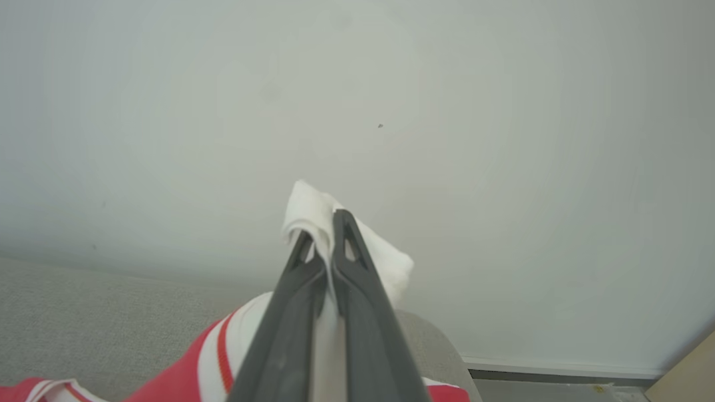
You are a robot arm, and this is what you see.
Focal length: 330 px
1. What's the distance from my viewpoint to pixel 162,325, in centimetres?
32.7 centimetres
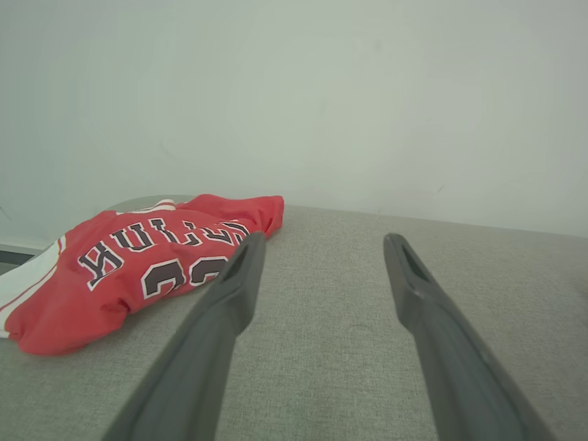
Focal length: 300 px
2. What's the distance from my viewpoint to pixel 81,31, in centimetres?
54.6 centimetres
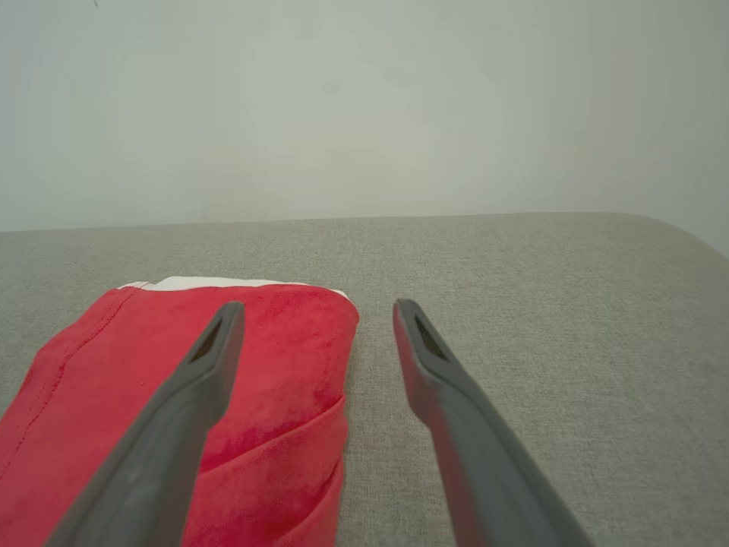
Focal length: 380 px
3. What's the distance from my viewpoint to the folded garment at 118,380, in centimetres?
17.2 centimetres
